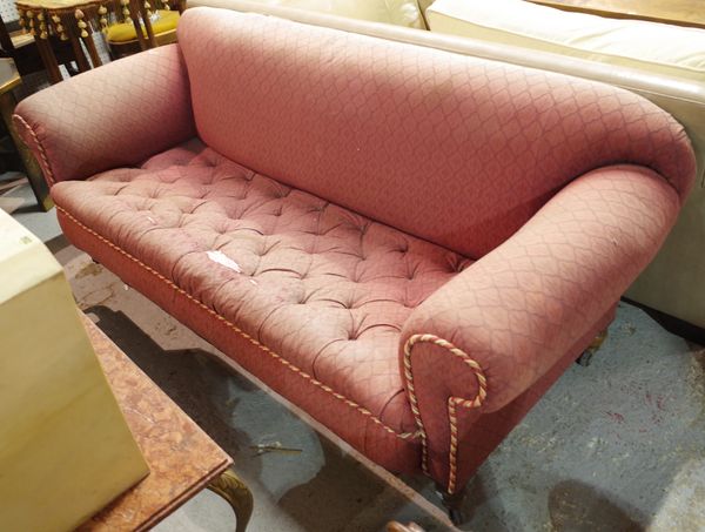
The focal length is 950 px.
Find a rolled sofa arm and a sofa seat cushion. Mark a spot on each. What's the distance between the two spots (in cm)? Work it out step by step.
Rolled sofa arm: at (529, 304), depth ≈ 205.9 cm
Sofa seat cushion: at (274, 263), depth ≈ 268.6 cm
Gap across the image ≈ 61.0 cm
Depth gap = 268.6 - 205.9 = 62.7 cm
Distance = √(gap across the image² + depth gap²) = √(61.0² + 62.7²) = 87.5 cm
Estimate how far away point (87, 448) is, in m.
1.93
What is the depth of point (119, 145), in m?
3.20
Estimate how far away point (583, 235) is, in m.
2.18
